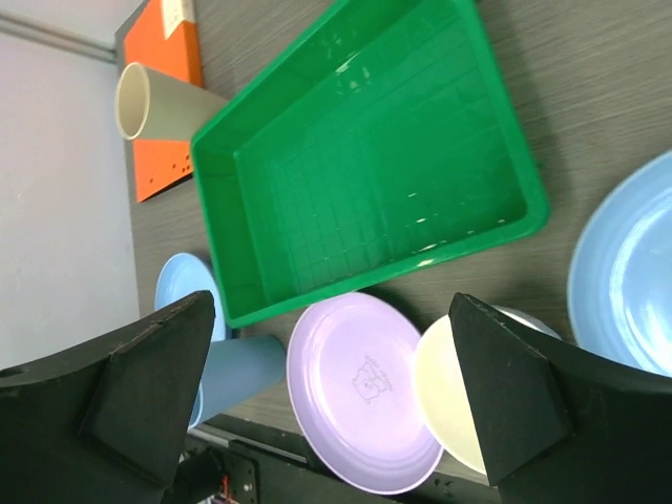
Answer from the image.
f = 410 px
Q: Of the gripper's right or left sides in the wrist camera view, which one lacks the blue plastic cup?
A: right
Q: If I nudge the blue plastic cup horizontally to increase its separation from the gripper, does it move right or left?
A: left
